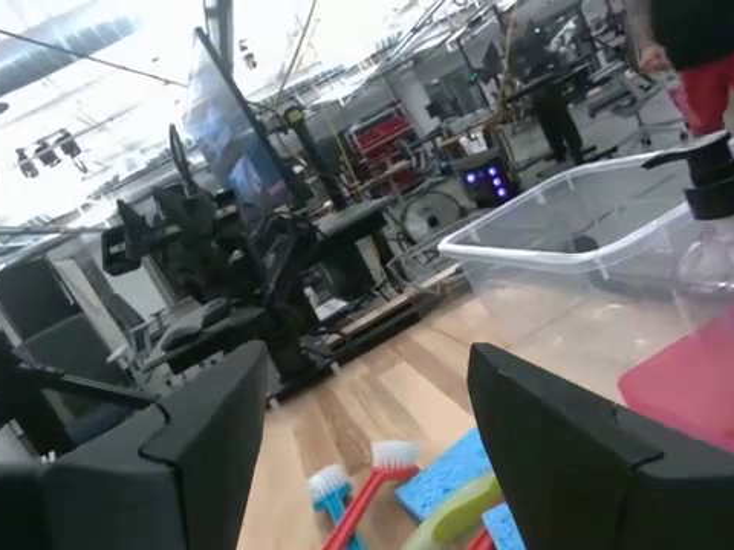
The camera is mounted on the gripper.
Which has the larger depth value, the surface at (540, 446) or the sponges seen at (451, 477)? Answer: The sponges seen at (451, 477) is deeper.
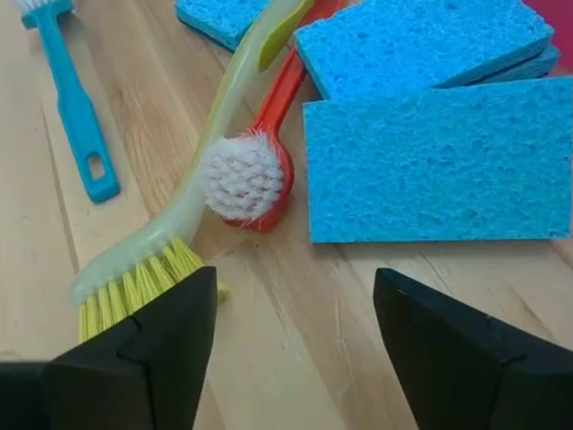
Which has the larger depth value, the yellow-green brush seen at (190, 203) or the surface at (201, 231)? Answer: The surface at (201, 231) is deeper.
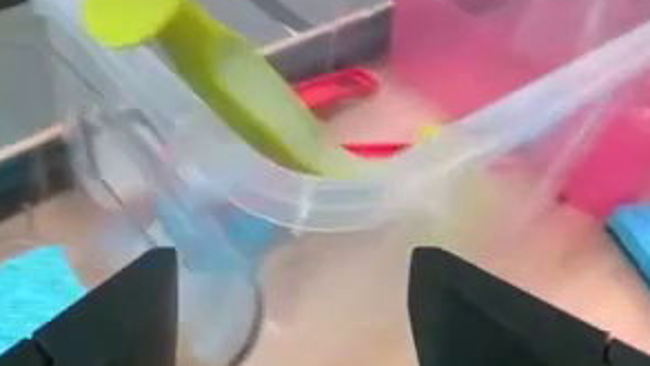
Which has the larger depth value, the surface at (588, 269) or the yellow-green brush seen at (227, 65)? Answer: The surface at (588, 269) is deeper.
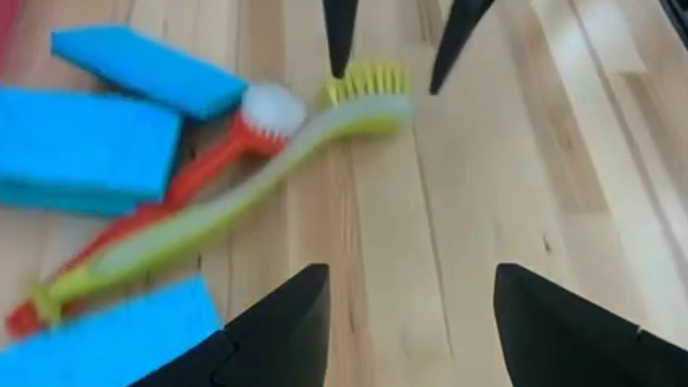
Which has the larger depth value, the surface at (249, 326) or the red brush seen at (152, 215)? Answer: The red brush seen at (152, 215) is deeper.
